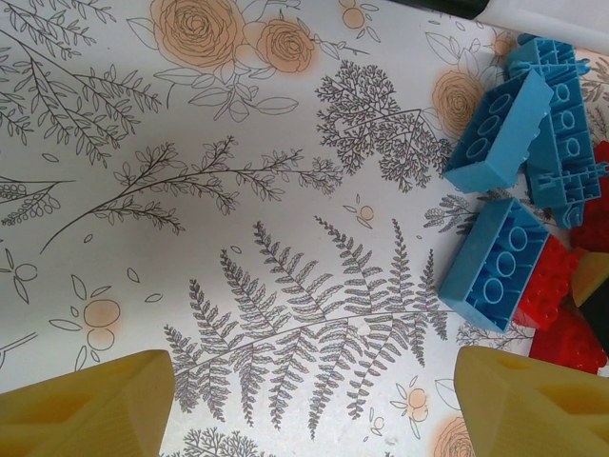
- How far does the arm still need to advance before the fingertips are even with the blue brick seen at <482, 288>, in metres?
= 0.083
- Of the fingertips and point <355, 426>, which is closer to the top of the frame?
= the fingertips
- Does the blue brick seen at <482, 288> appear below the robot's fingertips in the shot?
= no
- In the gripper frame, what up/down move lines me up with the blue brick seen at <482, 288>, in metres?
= down by 0.034
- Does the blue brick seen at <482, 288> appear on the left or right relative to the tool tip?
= right
